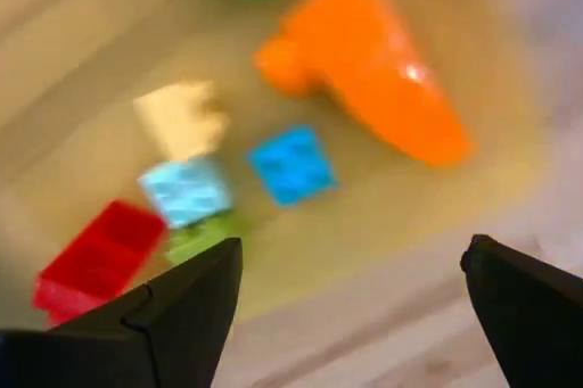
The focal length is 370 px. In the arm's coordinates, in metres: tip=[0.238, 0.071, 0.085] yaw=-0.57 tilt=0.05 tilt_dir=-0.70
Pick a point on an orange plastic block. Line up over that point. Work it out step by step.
Orange plastic block: at (342, 47)
Where the gripper would land: (331, 170)
Gap right in the picture ≈ 0.003 m
Gap up in the picture ≈ 0.057 m
Picture right, in the arm's axes = (cos(yaw), sin(yaw)) = (cos(-0.57), sin(-0.57)) = (0.842, -0.540)
Picture up, in the arm's axes = (-sin(yaw), cos(yaw)) = (0.540, 0.842)
Move = gap right × picture right + gap up × picture up = 0.003 × (0.842, -0.540) + 0.057 × (0.540, 0.842) = (0.033, 0.046) m
Goal = tip + move = (0.238, 0.071) + (0.033, 0.046) = (0.271, 0.117) m
Length of the move = √(0.033² + 0.046²) = 0.057 m
Lined up already (within 0.02 m)? 0.057 ≥ 0.02, so no
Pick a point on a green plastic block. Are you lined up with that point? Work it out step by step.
Green plastic block: at (193, 239)
Where the gripper would land: (331, 170)
Gap right in the picture ≈ -0.072 m
Gap up in the picture ≈ -0.036 m
Picture right, in the arm's axes = (cos(yaw), sin(yaw)) = (cos(-0.57), sin(-0.57)) = (0.842, -0.540)
Picture up, in the arm's axes = (-sin(yaw), cos(yaw)) = (0.540, 0.842)
Move = gap right × picture right + gap up × picture up = -0.072 × (0.842, -0.540) + (-0.036) × (0.540, 0.842) = (-0.080, 0.009) m
Goal = tip + move = (0.238, 0.071) + (-0.080, 0.009) = (0.158, 0.080) m
Length of the move = √((-0.080)² + 0.009²) = 0.081 m
Lined up (within 0.02 m)? 0.081 ≥ 0.02, so no
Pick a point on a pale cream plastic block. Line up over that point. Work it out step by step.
Pale cream plastic block: at (185, 125)
Where the gripper would land: (331, 170)
Gap right in the picture ≈ -0.066 m
Gap up in the picture ≈ 0.024 m
Picture right, in the arm's axes = (cos(yaw), sin(yaw)) = (cos(-0.57), sin(-0.57)) = (0.842, -0.540)
Picture up, in the arm's axes = (-sin(yaw), cos(yaw)) = (0.540, 0.842)
Move = gap right × picture right + gap up × picture up = -0.066 × (0.842, -0.540) + 0.024 × (0.540, 0.842) = (-0.043, 0.056) m
Goal = tip + move = (0.238, 0.071) + (-0.043, 0.056) = (0.195, 0.127) m
Length of the move = √((-0.043)² + 0.056²) = 0.071 m
Lined up already (within 0.02 m)? 0.071 ≥ 0.02, so no
